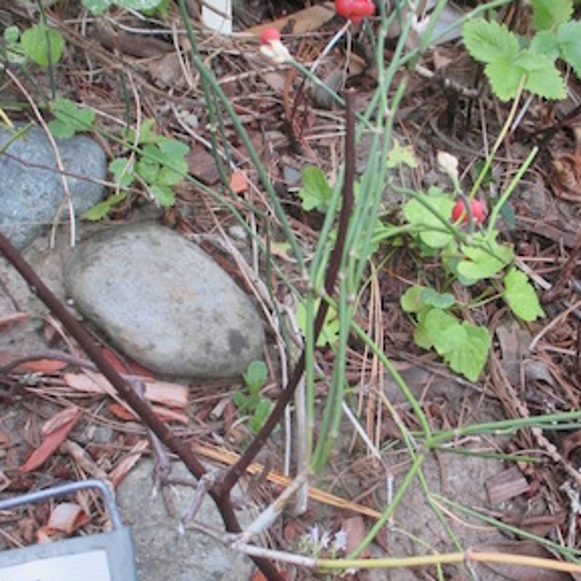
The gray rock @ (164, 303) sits 53.5 cm from the camera.
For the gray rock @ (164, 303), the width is 4.8 cm.
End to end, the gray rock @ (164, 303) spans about 7.8 cm.
